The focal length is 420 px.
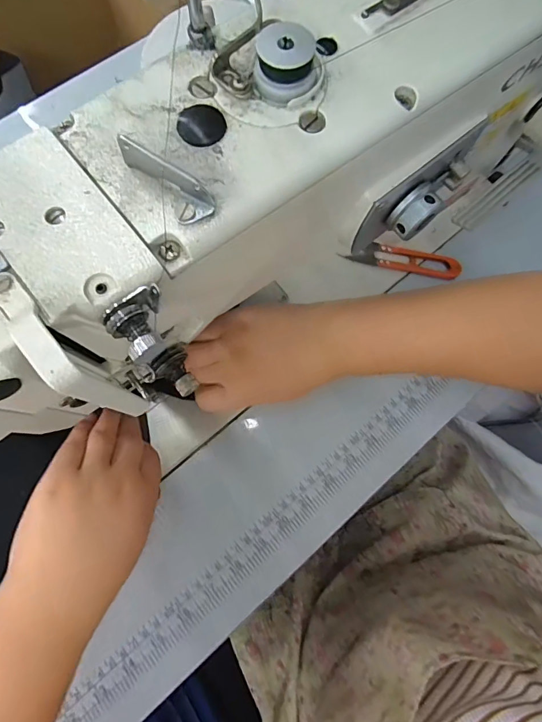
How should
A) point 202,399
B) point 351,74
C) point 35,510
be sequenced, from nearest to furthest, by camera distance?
point 351,74 < point 35,510 < point 202,399

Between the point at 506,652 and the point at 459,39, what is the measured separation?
326mm

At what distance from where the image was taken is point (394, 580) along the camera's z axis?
0.456 meters

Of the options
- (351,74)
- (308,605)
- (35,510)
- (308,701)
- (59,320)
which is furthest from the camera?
(308,605)

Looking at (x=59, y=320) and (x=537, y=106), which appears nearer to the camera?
(x=59, y=320)

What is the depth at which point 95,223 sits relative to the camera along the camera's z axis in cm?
16.6

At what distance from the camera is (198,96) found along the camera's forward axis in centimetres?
18.0

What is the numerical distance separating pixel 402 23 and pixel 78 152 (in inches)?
6.43

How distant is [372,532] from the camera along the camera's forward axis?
1.742 feet

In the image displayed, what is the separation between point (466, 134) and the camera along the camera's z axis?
25.3 cm

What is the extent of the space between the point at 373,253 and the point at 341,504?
0.238 metres

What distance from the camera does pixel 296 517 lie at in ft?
1.189

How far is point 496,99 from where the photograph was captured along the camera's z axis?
24.1 centimetres

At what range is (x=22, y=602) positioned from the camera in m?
0.238

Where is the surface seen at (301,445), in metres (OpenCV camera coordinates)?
(0.028, 0.072, 0.373)

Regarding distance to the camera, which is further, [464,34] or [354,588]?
[354,588]

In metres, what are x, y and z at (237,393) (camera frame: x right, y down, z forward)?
(-0.025, 0.024, 0.321)

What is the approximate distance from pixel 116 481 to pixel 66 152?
197 millimetres

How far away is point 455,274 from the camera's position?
0.399 metres

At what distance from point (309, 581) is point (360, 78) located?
19.65 inches

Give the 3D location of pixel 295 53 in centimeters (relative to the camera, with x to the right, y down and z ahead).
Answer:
(1.0, -12.9, 16.6)

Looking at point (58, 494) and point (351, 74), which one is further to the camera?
point (58, 494)

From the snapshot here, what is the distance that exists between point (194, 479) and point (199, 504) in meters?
0.020
